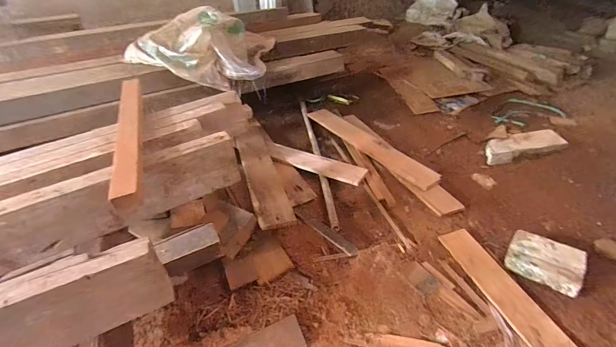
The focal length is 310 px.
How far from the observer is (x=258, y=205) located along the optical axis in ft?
3.340

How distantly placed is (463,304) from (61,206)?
98.4 cm

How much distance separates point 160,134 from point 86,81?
0.655 m

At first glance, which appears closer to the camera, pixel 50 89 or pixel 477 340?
pixel 477 340

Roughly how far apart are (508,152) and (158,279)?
1.372 meters

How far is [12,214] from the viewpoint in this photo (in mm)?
654

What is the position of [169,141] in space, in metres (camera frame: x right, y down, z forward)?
(-0.361, -0.084, 0.837)

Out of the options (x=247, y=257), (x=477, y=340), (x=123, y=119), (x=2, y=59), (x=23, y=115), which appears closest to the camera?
(x=477, y=340)

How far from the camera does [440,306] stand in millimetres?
839

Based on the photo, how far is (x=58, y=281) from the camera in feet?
1.653

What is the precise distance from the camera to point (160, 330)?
821 mm

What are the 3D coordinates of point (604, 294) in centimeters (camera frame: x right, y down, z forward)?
(78.9, 32.0, 82.1)

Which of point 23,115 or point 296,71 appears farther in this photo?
point 296,71

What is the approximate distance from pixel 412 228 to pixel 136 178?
0.824 metres

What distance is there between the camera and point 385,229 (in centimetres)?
106.8

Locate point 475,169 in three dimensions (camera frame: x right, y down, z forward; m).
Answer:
(0.694, -0.018, 1.274)

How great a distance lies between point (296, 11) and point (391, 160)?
73.55 inches

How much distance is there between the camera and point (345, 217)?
3.582ft

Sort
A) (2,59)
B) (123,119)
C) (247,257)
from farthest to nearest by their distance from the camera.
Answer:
1. (2,59)
2. (247,257)
3. (123,119)

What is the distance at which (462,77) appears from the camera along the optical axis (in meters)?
1.998

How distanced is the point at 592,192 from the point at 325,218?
3.105 ft

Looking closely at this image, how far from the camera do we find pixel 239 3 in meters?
2.201

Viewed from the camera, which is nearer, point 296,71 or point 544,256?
point 544,256
